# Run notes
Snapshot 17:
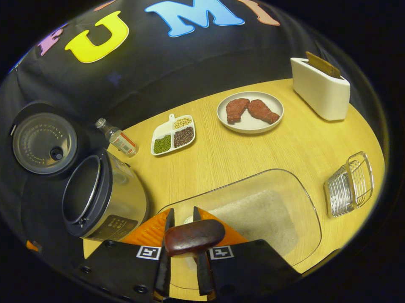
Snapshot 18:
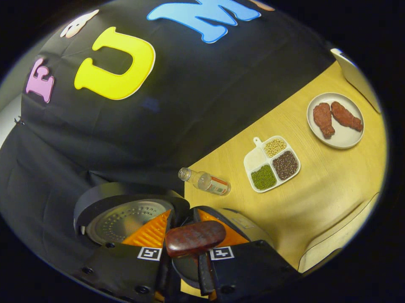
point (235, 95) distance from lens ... 44.8 centimeters
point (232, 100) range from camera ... 46.0 centimeters
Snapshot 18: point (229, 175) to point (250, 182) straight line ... 11.5 centimeters
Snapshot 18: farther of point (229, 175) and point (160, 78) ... point (229, 175)
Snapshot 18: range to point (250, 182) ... 38.7 centimeters
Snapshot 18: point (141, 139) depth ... 55.2 centimeters
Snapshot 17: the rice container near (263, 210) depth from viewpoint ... 20.4 centimeters
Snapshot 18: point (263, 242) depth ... 6.8 centimeters
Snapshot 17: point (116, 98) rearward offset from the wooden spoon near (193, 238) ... 43.3 centimeters
